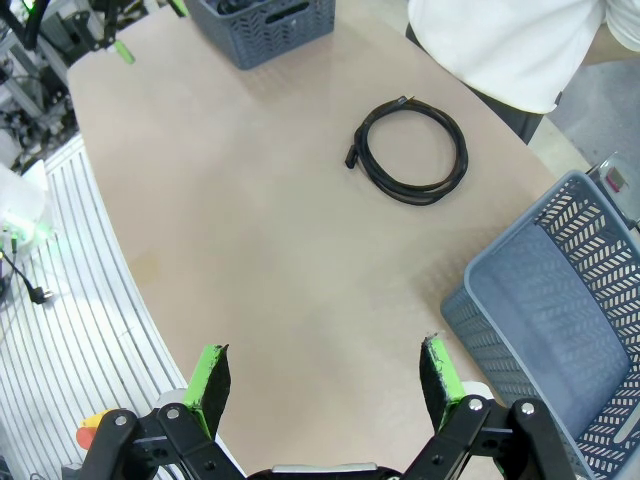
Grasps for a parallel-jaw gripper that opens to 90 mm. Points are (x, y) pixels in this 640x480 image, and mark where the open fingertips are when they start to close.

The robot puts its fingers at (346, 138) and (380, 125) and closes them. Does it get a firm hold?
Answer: No

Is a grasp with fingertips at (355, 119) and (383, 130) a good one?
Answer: Yes

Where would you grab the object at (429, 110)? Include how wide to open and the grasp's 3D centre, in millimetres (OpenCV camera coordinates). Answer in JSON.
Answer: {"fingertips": [[447, 160], [472, 168]], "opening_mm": 38, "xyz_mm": [198, -118, 481]}

